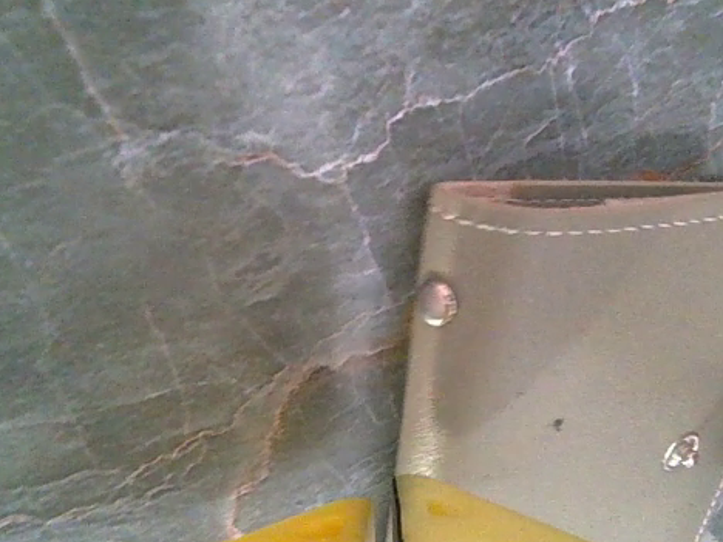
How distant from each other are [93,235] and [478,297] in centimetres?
5.0

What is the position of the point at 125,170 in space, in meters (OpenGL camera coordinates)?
(-0.028, 0.012, -0.073)

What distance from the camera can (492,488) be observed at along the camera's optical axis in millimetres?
97

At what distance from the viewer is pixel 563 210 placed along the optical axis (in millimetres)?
78

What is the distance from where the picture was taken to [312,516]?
0.079m

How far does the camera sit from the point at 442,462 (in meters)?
0.095

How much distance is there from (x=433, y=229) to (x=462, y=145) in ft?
0.044

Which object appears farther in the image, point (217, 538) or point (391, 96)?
point (217, 538)

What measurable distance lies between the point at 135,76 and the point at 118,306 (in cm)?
2.9

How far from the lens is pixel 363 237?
89mm

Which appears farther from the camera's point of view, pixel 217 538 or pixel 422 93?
pixel 217 538

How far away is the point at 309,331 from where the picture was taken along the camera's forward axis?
93 mm

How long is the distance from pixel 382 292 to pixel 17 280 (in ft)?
0.162

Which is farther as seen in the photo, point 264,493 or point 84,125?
point 264,493

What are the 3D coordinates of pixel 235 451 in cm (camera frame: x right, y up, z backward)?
(-2.0, -2.9, -9.7)

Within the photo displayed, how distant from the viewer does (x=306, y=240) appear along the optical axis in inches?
3.39

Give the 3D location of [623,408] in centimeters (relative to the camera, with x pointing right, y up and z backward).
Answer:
(4.2, -2.2, -9.5)

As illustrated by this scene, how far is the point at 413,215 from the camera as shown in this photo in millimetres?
91

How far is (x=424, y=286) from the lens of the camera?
0.090 meters

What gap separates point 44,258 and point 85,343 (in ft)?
0.042
